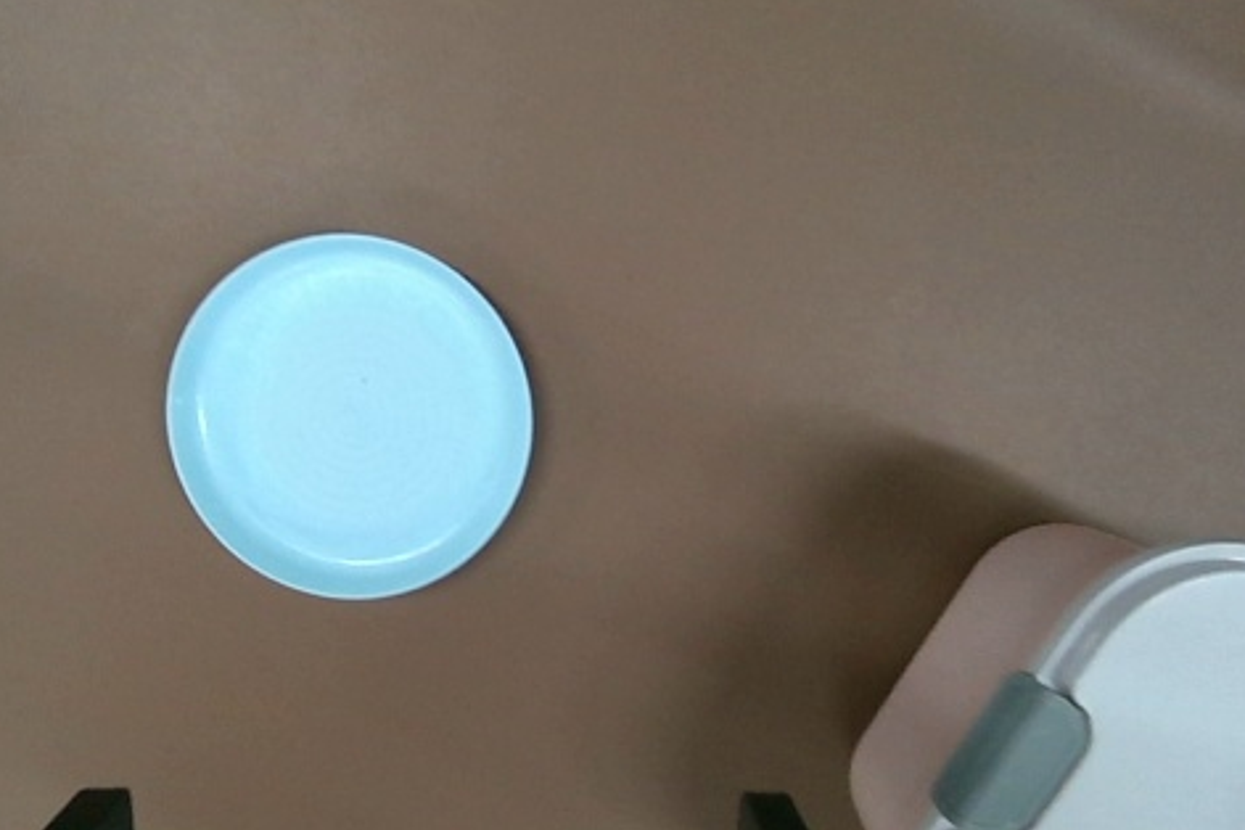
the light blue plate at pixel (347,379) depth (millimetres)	529
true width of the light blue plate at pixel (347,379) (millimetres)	186
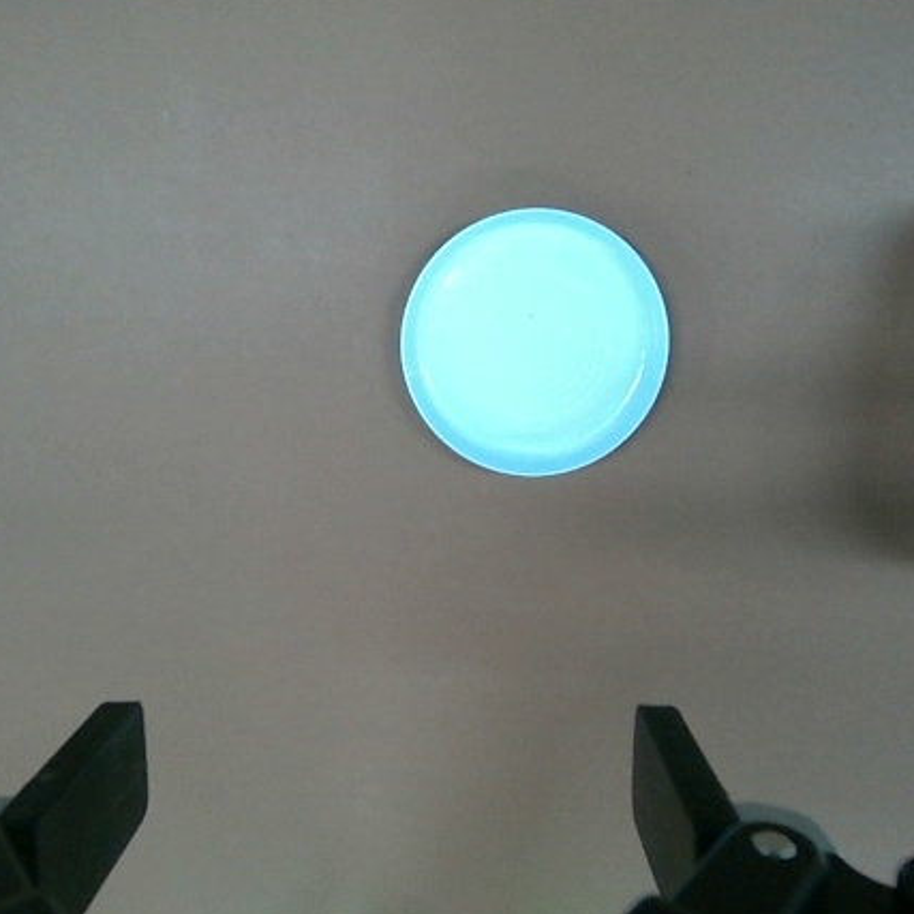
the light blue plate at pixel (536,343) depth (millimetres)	591
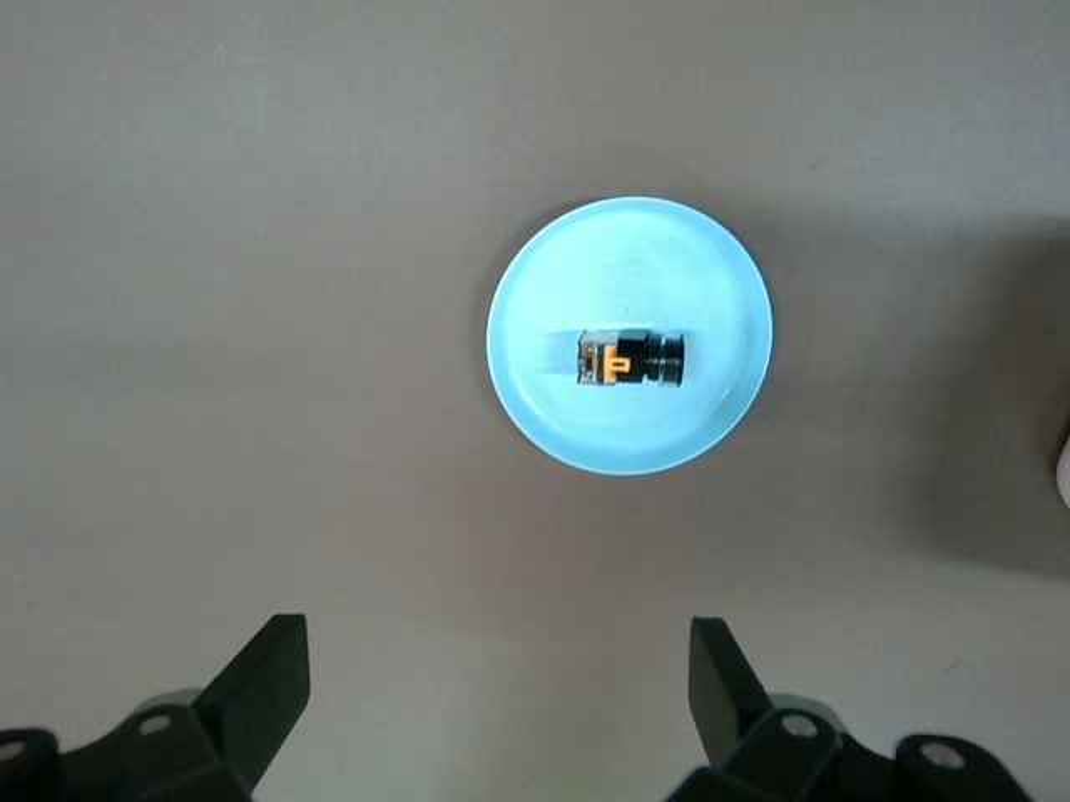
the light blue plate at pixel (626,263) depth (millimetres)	422
